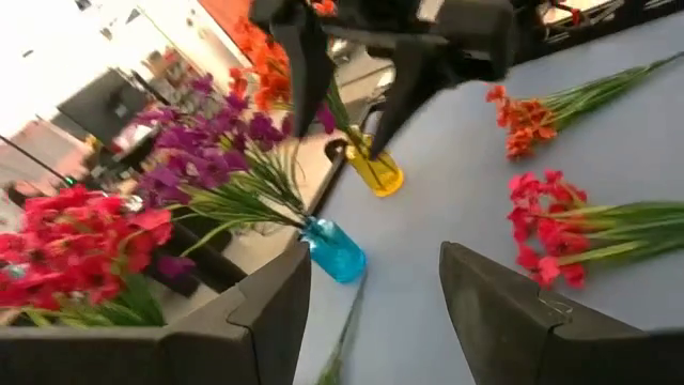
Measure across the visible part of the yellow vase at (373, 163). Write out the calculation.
Real span ~ 5.9 cm
Edges: (360, 175), (387, 152)
Span in the image = sqrt((387 - 360)**2 + (175 - 152)**2) = 35 px
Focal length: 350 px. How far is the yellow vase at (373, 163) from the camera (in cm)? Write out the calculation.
Depth = focal length * real span / span in the image = 350 * 5.9 / 35 = 59.0 cm
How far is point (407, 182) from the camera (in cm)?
59.6
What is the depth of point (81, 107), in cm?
258.2
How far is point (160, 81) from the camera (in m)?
5.34
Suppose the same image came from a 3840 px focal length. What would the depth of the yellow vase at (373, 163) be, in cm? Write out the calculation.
Depth = focal length * real span / span in the image = 3840 * 5.9 / 35 = 647.3 cm
